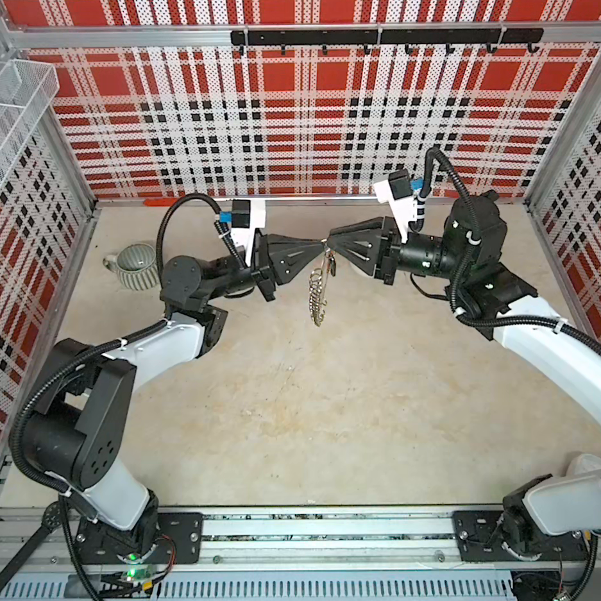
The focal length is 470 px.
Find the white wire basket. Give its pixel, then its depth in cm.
(22, 95), 91.9 cm
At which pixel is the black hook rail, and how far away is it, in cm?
(324, 40), 91.0 cm
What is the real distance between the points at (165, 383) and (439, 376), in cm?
54.2
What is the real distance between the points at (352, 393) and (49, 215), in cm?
81.2
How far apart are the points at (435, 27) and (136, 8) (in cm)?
58.0
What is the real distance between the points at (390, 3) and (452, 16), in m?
0.126
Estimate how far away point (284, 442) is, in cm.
85.3
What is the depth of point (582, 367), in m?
0.483
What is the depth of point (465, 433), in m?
0.860
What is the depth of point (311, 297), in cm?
71.6
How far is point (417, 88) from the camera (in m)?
1.055
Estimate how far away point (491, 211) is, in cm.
58.2
